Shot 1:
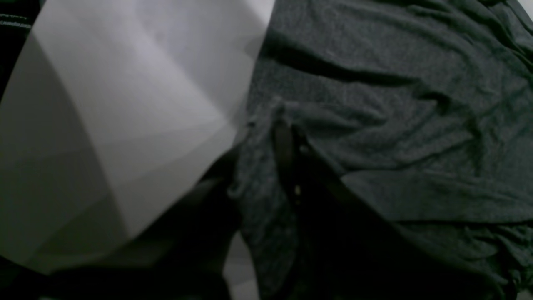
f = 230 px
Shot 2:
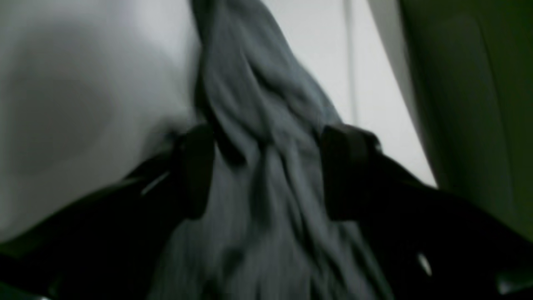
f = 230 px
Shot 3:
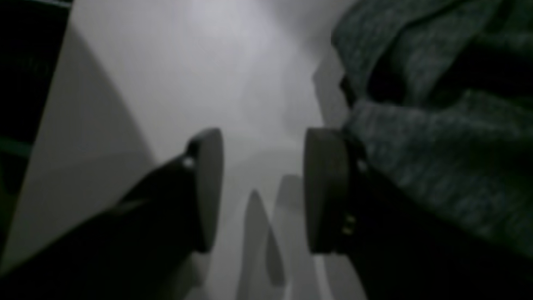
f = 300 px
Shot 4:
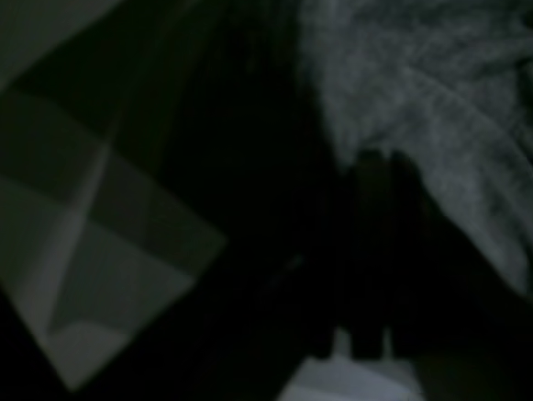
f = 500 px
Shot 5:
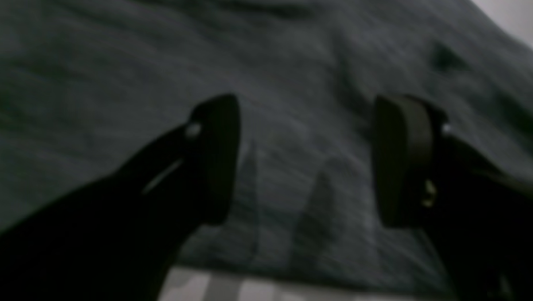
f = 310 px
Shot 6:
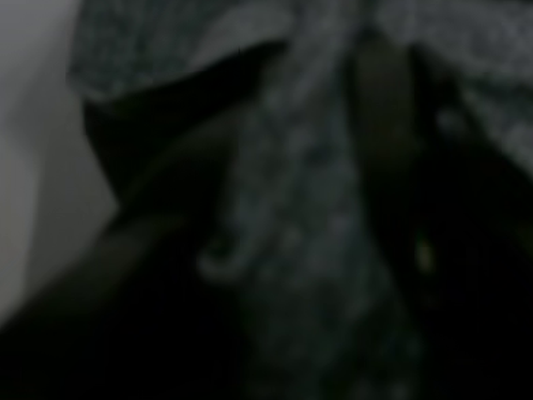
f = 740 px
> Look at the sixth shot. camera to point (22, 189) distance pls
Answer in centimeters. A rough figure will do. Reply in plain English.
Maybe 21 centimetres.
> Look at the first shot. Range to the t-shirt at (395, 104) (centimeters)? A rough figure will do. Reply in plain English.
Maybe 26 centimetres.
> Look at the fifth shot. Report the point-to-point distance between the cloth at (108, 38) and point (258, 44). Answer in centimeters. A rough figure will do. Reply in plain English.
approx 6 centimetres
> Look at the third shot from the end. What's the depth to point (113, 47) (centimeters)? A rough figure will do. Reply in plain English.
Point (113, 47) sits about 14 centimetres away.
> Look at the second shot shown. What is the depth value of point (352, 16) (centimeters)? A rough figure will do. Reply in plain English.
It's roughly 36 centimetres from the lens.
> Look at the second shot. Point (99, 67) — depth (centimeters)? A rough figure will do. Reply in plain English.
15 centimetres from the camera.
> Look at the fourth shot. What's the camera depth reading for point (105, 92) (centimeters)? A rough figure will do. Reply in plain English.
It's about 14 centimetres away.
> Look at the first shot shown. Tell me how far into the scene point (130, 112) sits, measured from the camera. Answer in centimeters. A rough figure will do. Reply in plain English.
It's 21 centimetres away.
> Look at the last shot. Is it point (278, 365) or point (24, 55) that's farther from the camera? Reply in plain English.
Point (24, 55) is farther.
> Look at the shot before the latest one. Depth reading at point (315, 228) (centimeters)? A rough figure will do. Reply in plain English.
Depth: 12 centimetres.
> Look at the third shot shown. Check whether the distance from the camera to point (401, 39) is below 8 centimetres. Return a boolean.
False
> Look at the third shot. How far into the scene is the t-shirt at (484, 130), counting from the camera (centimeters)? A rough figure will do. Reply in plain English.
Around 12 centimetres.
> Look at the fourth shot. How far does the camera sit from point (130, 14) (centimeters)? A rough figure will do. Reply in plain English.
14 centimetres.
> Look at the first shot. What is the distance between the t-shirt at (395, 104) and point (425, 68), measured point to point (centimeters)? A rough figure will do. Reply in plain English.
My estimate is 6 centimetres.
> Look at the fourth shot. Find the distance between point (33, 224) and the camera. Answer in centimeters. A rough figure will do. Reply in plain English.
It's 14 centimetres away.
